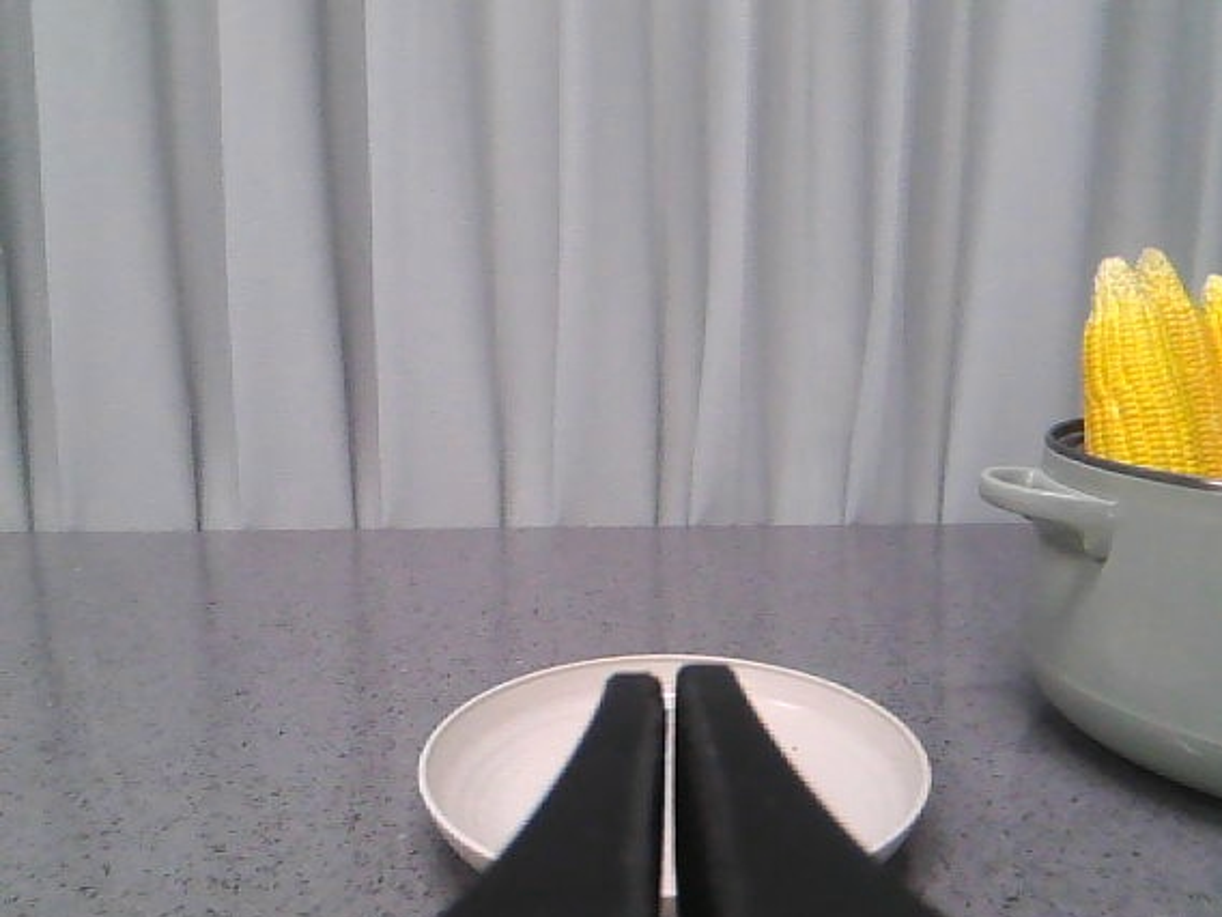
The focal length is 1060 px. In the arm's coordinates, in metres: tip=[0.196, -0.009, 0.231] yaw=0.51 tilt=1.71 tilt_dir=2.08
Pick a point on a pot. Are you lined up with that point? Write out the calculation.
Pot: pixel (1201, 623)
Where the gripper would land if it went straight down: below the image
Offset right in the image ≈ 0.210 m
Offset up in the image ≈ 0.267 m
Image right, in the arm's axes = (cos(yaw), sin(yaw)) = (cos(0.51), sin(0.51)) = (0.873, 0.488)
Image up, in the arm's axes = (-sin(yaw), cos(yaw)) = (-0.488, 0.873)
Move = offset right · image right + offset up · image up = 0.210 · (0.873, 0.488) + 0.267 · (-0.488, 0.873) = (0.053, 0.336) m
Goal = tip + move = (0.196, -0.009) + (0.053, 0.336) = (0.249, 0.327) m
Distance to move = √(0.053² + 0.336²) = 0.340 m
Lined up (within 0.02 m)? 0.340 ≥ 0.02, so no
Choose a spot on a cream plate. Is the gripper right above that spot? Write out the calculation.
Cream plate: pixel (495, 754)
Where the gripper would land if it went straight down: below the image
Offset right in the image ≈ -0.062 m
Offset up in the image ≈ 0.295 m
Image right, in the arm's axes = (cos(yaw), sin(yaw)) = (cos(0.51), sin(0.51)) = (0.873, 0.488)
Image up, in the arm's axes = (-sin(yaw), cos(yaw)) = (-0.488, 0.873)
Move = offset right · image right + offset up · image up = -0.062 · (0.873, 0.488) + 0.295 · (-0.488, 0.873) = (-0.198, 0.227) m
Goal = tip + move = (0.196, -0.009) + (-0.198, 0.227) = (-0.002, 0.218) m
Distance to move = √((-0.198)² + 0.227²) = 0.301 m
Lined up (within 0.02 m)? 0.301 ≥ 0.02, so no
